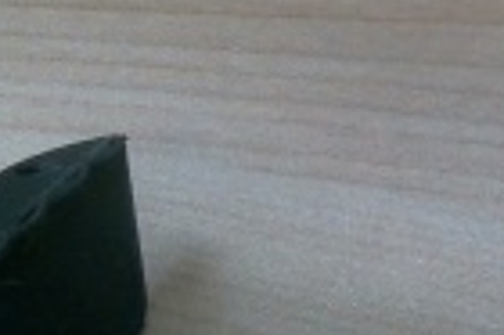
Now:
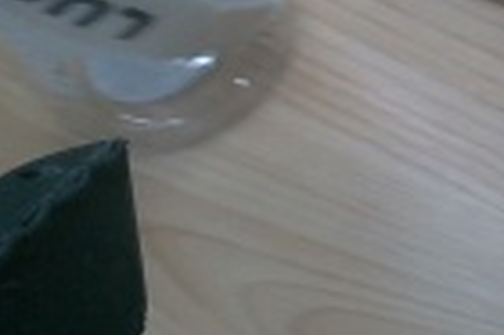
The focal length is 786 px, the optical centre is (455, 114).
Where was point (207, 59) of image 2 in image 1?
out of view
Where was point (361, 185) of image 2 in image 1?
out of view
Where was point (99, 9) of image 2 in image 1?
out of view
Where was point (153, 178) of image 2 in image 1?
out of view
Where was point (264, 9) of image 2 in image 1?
out of view
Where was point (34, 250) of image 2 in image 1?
on the gripper
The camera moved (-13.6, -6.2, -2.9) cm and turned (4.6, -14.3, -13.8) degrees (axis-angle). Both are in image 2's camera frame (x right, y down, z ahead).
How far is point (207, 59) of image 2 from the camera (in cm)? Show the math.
In image 1: out of view, so can't triangulate
Depth by eye ≈ 18.6 cm
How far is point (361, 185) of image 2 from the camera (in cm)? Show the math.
In image 1: out of view, so can't triangulate
Depth by eye ≈ 19.2 cm
